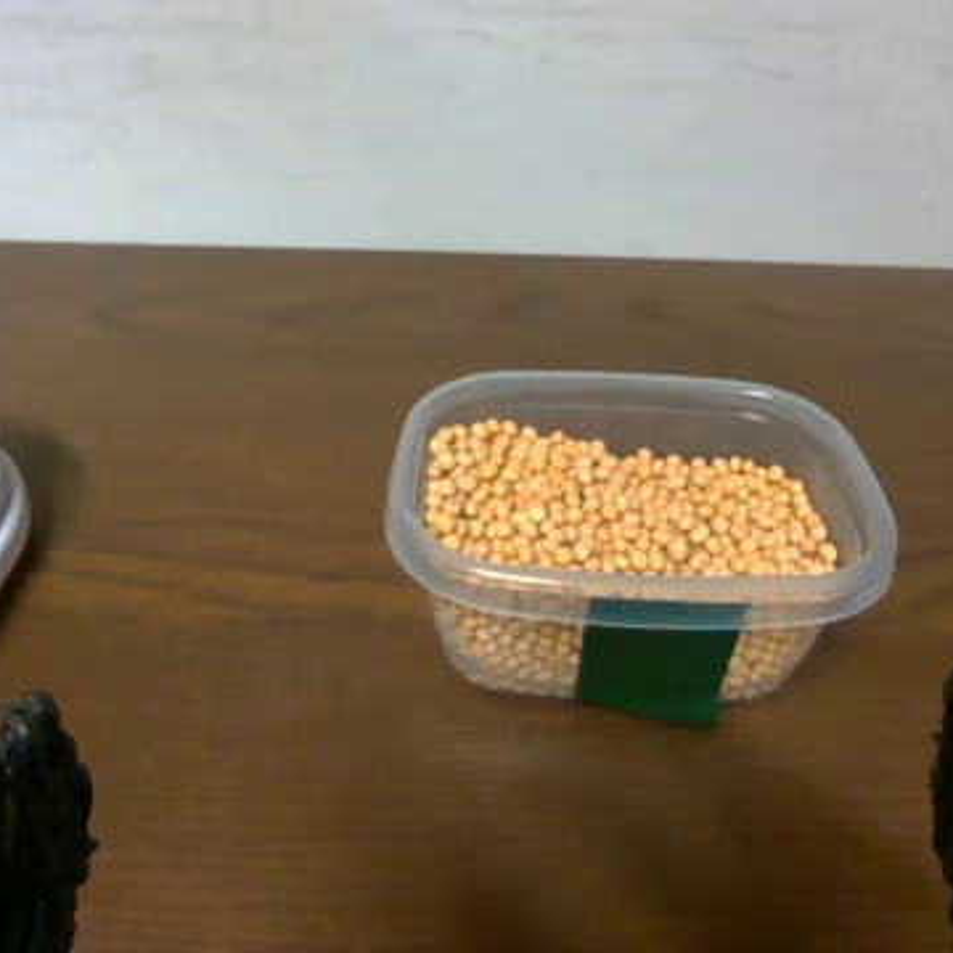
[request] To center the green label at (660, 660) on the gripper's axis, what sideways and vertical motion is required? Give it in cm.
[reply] right by 5.3 and down by 9.5
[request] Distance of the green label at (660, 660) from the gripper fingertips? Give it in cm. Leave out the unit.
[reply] 18.5
